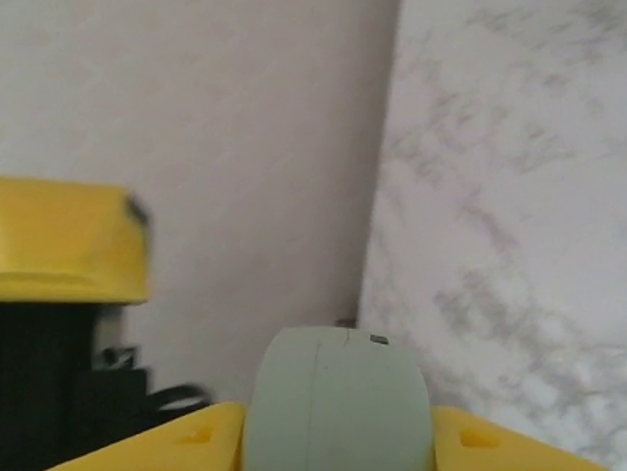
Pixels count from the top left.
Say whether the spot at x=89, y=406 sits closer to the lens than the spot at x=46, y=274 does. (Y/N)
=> N
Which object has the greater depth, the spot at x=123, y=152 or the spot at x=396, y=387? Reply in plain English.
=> The spot at x=123, y=152 is more distant.
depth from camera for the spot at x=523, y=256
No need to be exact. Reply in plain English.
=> About 46 cm from the camera.
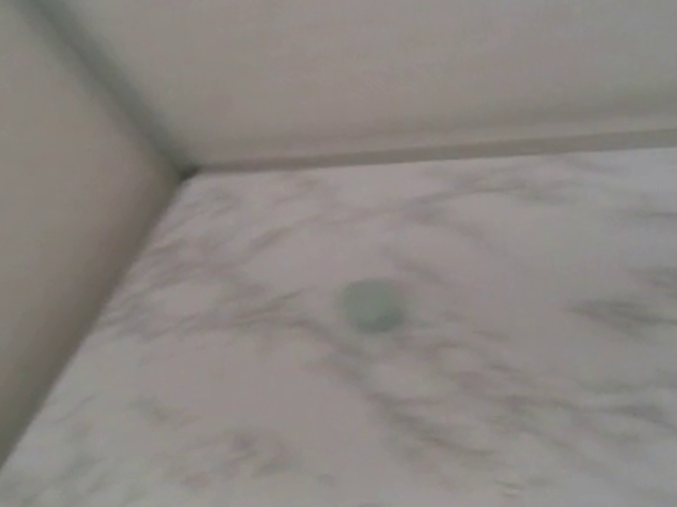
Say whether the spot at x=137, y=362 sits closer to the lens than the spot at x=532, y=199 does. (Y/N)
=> N
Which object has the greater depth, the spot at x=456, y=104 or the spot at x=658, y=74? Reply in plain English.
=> The spot at x=456, y=104 is more distant.
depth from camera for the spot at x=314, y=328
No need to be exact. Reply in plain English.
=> About 64 cm from the camera.
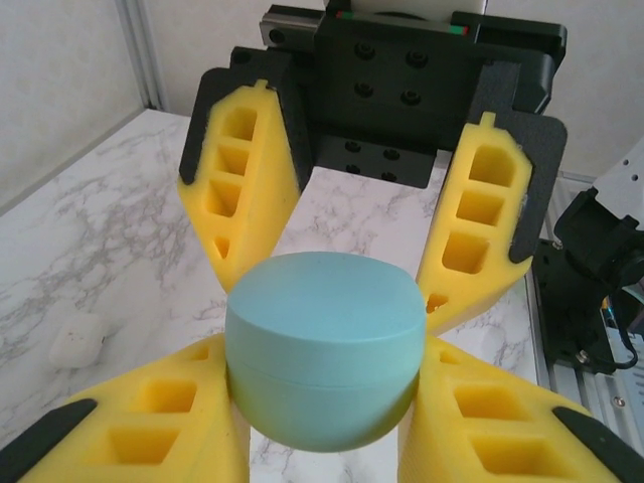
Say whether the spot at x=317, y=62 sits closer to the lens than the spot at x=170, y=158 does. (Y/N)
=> Y
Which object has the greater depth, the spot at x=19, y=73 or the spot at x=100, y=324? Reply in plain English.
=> The spot at x=19, y=73 is more distant.
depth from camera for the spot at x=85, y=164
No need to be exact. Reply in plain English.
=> About 63 cm from the camera.
